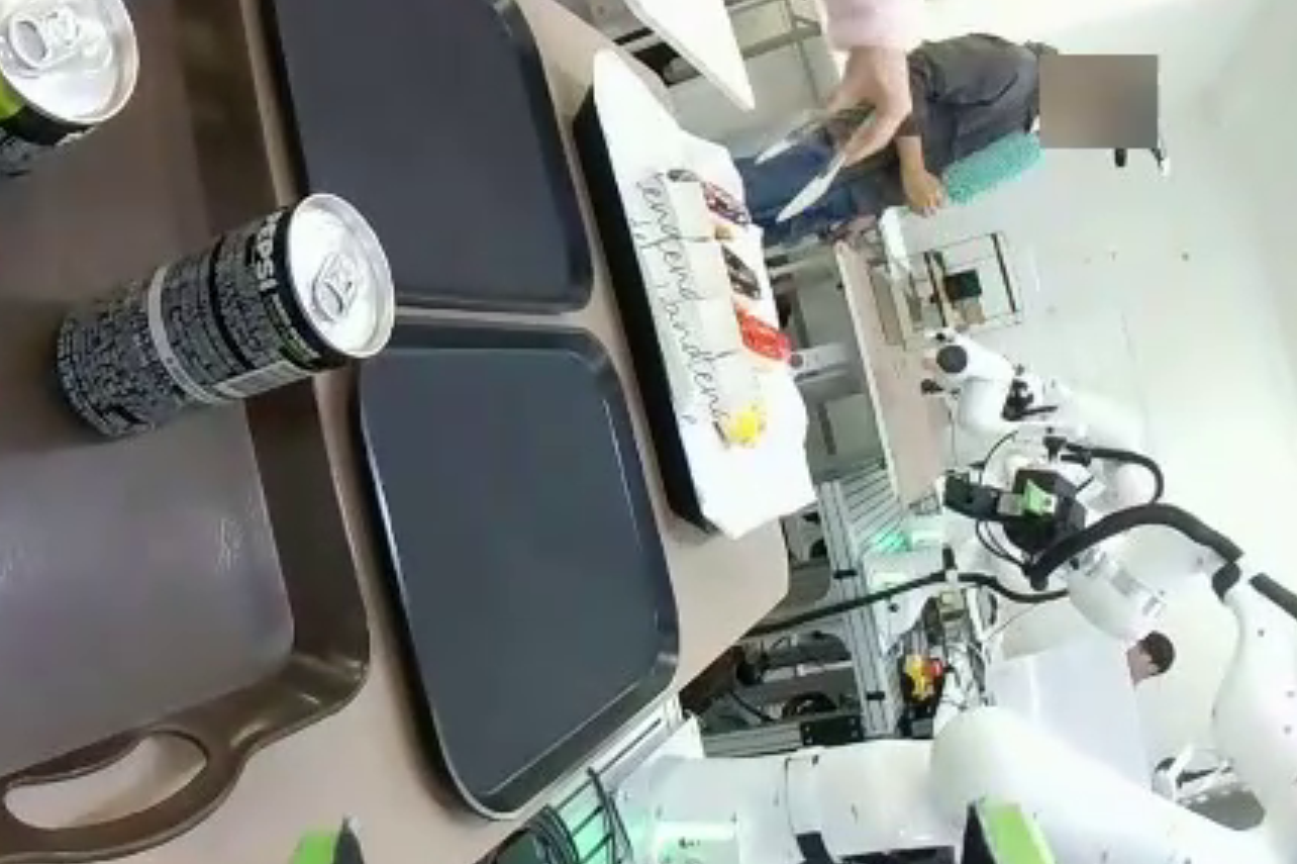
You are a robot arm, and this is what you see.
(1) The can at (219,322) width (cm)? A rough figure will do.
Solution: ~5 cm
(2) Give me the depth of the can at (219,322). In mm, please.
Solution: ~312 mm
